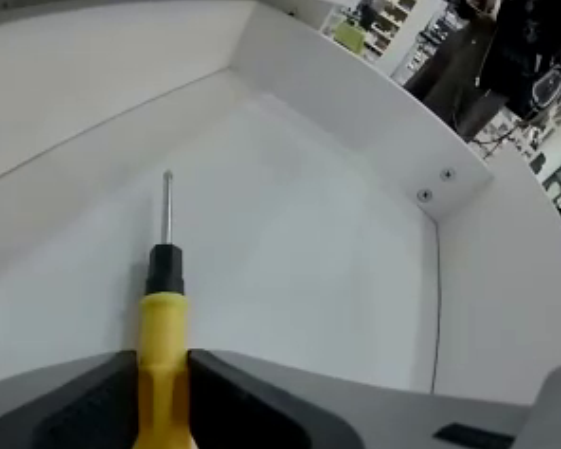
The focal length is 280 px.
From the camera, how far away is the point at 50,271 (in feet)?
0.295

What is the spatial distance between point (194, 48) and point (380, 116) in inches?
7.11

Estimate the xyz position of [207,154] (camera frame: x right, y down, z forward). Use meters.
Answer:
(-0.047, -0.047, 0.183)

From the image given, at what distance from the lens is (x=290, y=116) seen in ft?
0.905

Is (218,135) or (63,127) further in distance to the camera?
(218,135)

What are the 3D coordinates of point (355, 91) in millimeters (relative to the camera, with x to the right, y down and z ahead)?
(76, -122, 268)

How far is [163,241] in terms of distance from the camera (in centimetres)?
12.2

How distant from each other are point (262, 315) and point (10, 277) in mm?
117

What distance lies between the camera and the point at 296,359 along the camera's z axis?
13.9cm

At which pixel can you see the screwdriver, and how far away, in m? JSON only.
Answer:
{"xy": [158, 379], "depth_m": 0.093}

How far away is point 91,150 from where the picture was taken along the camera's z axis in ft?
0.433

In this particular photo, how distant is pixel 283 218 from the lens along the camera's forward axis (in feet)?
0.615

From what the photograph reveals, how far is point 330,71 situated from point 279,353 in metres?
0.246

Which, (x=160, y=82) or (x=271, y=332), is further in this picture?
(x=160, y=82)

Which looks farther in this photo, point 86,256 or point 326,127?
point 326,127

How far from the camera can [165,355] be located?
0.097 m

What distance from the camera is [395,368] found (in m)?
0.175

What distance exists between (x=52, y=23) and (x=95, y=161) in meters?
0.076
